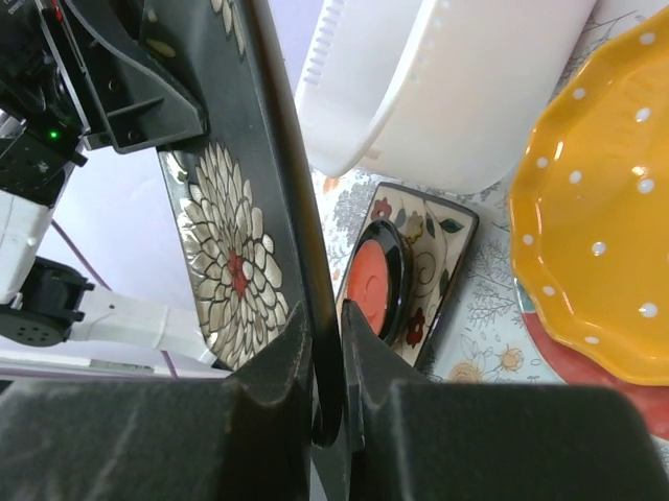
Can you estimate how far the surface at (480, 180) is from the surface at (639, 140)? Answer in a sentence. The distance from the surface at (639, 140) to the surface at (480, 180) is 133 mm.
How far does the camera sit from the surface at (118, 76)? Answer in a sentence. Relative to the camera, the surface at (118, 76) sits at a depth of 240 mm.
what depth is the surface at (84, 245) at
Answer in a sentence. Along the camera's viewing axis, the surface at (84, 245) is 829 mm out.
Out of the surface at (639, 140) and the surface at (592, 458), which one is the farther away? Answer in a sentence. Of the surface at (639, 140) and the surface at (592, 458), the more distant from the viewpoint is the surface at (639, 140).
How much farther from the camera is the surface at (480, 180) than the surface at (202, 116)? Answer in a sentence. Behind the surface at (202, 116), at a greater camera distance, sits the surface at (480, 180), by 135 mm.
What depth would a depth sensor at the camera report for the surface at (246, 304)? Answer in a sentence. Looking through the camera, the surface at (246, 304) is about 224 mm away.
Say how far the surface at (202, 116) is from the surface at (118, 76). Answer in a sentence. Measured point to point, the surface at (202, 116) and the surface at (118, 76) are 70 mm apart.
